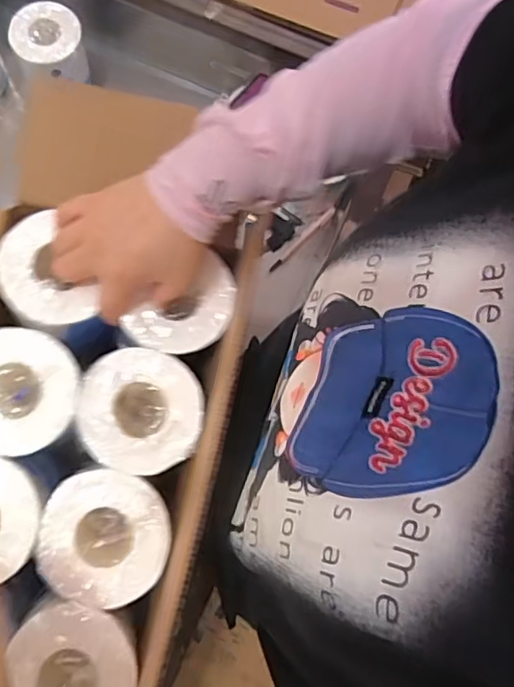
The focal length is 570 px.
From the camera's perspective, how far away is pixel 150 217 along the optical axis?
15.24 inches

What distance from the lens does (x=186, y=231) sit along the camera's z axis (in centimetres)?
39.1

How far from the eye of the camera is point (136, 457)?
0.439 m

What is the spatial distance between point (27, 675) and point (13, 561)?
7.7cm

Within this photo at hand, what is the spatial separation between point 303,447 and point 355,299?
0.276 feet

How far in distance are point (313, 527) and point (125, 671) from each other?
10.22 inches

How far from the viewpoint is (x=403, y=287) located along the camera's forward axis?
0.288m

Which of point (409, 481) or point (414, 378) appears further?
point (414, 378)

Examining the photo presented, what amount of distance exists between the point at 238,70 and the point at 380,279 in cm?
61.3

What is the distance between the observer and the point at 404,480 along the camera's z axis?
0.773 feet

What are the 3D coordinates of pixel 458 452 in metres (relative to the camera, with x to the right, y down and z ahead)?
(0.075, 0.041, 0.233)

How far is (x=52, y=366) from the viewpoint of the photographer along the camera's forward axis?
0.429 metres

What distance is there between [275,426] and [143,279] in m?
0.166

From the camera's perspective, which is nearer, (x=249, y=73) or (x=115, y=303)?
(x=115, y=303)

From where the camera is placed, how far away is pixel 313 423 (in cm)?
28.4

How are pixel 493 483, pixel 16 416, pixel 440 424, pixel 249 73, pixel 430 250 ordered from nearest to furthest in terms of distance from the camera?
pixel 493 483 → pixel 440 424 → pixel 430 250 → pixel 16 416 → pixel 249 73

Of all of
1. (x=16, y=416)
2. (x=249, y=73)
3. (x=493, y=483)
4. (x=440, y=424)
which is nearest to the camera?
(x=493, y=483)

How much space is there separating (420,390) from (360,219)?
1.508ft

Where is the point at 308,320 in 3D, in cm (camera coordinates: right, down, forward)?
(2.7, -1.4, 32.7)

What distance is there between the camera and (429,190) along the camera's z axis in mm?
314

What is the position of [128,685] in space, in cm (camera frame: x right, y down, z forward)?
(-9.6, 24.5, 41.3)

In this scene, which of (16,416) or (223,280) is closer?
(16,416)

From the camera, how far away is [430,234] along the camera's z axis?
0.287 metres
